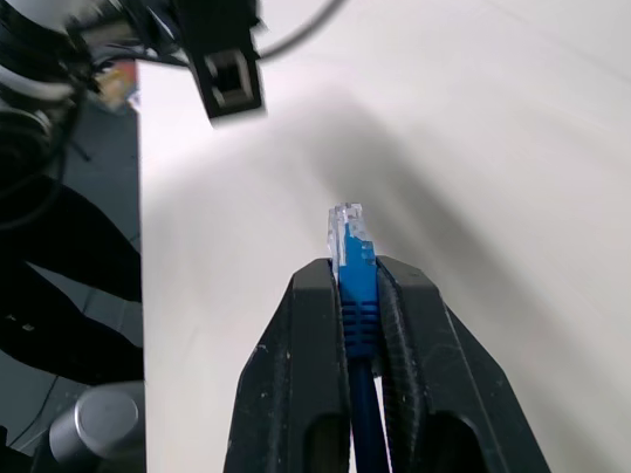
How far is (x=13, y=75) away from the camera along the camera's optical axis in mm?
262

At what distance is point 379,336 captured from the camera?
0.080 meters

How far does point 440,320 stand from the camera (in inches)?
2.79

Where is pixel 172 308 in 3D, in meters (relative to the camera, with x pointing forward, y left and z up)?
(0.340, 0.106, -0.053)

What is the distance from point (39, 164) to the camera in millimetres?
301

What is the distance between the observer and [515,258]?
0.258m

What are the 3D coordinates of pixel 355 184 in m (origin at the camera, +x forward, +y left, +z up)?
(0.339, -0.029, 0.038)

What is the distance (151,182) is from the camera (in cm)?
44.8

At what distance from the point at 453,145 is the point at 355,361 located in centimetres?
27.3

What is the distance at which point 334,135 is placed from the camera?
378 millimetres

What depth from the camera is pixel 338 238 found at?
3.62 inches

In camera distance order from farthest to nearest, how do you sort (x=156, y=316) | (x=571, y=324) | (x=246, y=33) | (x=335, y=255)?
(x=156, y=316), (x=571, y=324), (x=246, y=33), (x=335, y=255)

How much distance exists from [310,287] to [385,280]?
0.014 meters

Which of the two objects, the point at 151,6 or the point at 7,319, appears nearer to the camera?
the point at 151,6

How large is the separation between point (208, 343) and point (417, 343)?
261 mm

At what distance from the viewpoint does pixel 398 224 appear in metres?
0.302

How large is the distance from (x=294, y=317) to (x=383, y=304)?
17mm

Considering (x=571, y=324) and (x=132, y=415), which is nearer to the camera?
(x=571, y=324)

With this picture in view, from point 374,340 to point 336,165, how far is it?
287 millimetres

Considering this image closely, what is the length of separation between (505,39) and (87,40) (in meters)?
0.317

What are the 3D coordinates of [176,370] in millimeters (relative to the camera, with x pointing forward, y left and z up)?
(306, 93, -89)

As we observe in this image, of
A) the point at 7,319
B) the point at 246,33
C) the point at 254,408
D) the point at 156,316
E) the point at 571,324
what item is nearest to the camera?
the point at 254,408

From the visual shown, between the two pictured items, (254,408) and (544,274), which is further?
(544,274)
